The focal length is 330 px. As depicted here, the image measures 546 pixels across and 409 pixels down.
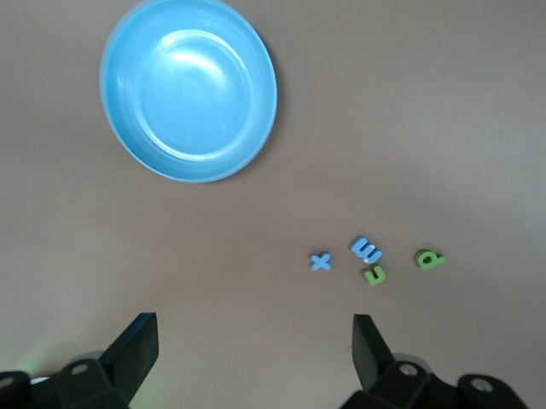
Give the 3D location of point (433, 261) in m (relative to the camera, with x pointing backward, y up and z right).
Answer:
(-0.429, -0.069, 0.206)

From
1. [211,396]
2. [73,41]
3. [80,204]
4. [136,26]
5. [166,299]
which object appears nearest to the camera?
[136,26]

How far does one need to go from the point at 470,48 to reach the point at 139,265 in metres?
0.494

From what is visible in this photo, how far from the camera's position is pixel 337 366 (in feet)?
1.642

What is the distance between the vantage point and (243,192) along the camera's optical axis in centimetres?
42.4

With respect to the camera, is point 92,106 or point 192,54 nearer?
point 192,54

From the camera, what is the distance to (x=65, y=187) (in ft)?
1.438

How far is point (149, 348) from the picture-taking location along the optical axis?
143mm

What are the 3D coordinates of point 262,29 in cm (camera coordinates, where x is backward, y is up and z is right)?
(-36.6, 19.9, -1.5)

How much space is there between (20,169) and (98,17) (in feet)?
0.732

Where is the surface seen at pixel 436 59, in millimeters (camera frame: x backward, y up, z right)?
(-365, 166, 179)

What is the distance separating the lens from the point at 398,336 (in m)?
0.477

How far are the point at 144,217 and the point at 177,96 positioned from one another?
166mm

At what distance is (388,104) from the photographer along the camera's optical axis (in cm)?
38.1

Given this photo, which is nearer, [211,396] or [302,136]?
[302,136]

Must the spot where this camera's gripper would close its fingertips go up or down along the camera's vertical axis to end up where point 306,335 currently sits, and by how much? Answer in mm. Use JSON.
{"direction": "down", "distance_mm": 125}

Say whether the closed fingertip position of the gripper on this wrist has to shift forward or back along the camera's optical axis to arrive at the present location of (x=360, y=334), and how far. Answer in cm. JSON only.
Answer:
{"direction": "back", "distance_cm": 2.9}

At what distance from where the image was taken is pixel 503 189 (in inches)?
15.91

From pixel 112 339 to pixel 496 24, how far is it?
655 mm

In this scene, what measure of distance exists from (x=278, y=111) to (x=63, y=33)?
0.867ft

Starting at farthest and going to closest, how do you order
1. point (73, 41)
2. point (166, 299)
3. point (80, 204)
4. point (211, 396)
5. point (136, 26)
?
point (211, 396) → point (166, 299) → point (80, 204) → point (73, 41) → point (136, 26)

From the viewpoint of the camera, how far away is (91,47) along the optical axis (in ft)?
1.255

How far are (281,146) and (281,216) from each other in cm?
9.1

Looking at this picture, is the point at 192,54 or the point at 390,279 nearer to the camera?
the point at 192,54

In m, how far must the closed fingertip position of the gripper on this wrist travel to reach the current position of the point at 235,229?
0.282

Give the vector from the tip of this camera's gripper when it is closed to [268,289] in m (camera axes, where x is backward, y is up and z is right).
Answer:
(-0.302, -0.052, 0.000)

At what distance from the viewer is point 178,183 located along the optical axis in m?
0.426
